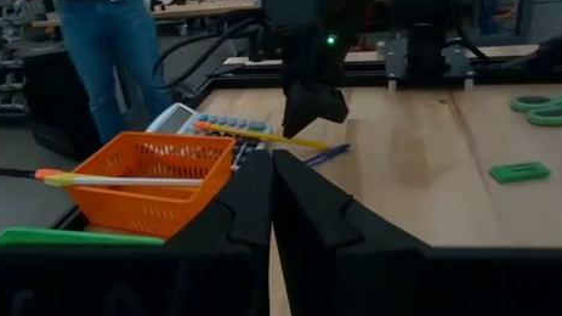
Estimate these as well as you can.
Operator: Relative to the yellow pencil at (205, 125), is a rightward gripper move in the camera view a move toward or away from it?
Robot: away from
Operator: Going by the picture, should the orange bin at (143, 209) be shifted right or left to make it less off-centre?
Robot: right
